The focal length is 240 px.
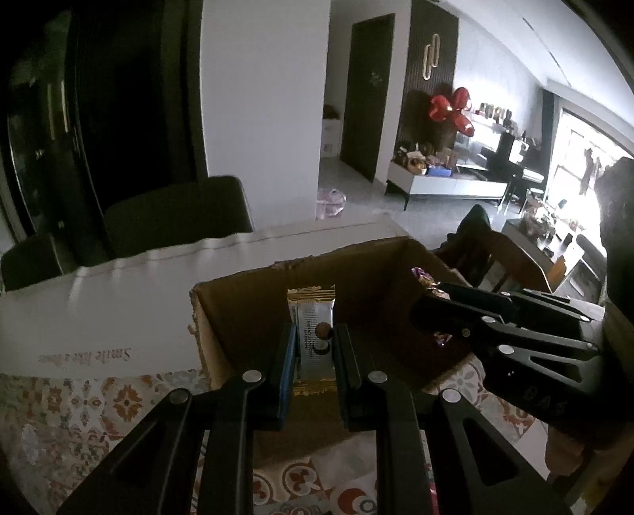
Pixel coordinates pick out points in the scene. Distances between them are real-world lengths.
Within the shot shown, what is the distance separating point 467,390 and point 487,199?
3417 millimetres

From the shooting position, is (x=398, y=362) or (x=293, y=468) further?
(x=398, y=362)

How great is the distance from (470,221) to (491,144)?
120.36 inches

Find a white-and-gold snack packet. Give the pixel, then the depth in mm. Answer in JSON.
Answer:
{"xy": [312, 337], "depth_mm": 115}

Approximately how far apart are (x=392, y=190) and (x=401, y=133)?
2.014ft

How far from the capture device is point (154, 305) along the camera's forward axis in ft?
1.133

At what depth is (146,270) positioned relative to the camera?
40.3cm

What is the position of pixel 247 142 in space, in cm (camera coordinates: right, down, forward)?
(-31.9, -61.0, 102.9)

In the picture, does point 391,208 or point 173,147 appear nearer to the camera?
point 173,147

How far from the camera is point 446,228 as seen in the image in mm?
2019

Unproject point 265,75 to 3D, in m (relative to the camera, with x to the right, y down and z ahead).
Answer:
(-0.221, -0.873, 0.828)

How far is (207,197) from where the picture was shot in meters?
0.478

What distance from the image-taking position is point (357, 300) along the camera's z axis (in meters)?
0.292

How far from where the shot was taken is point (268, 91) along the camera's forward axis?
34.92 inches

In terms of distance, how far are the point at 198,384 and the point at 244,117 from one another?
1.098 meters

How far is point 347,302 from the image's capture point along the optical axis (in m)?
0.285

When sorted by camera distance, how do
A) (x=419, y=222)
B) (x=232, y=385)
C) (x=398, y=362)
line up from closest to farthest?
1. (x=232, y=385)
2. (x=398, y=362)
3. (x=419, y=222)

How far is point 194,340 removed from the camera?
12.16 inches
